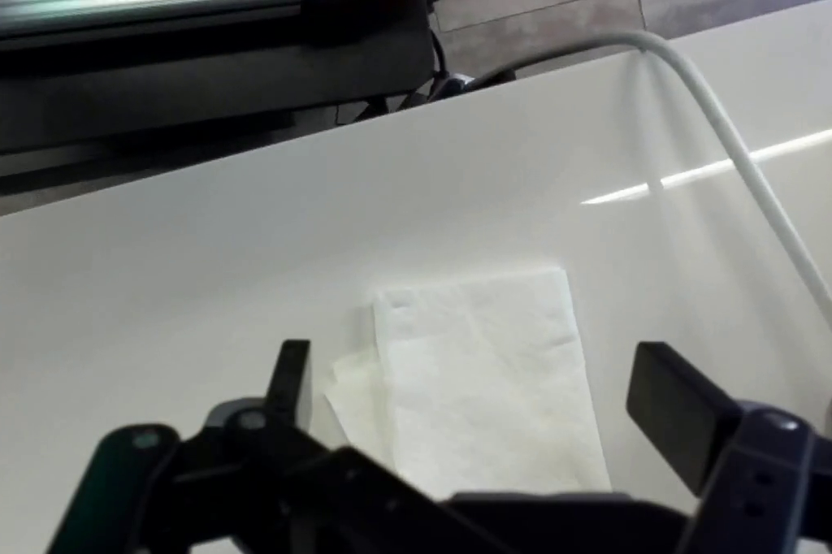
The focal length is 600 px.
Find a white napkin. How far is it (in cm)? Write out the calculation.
Position in the image: (480, 352)
Opposite edges: (390, 405), (586, 377)
Size in the image = sqrt((586 - 390)**2 + (405 - 377)**2) = 198 px
Real size ~ 12.4 cm
Depth = focal length * real size / size in the image = 600 * 12.4 / 198 = 37.6 cm
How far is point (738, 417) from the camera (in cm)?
12.6
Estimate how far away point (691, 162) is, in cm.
38.0
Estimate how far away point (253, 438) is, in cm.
11.0
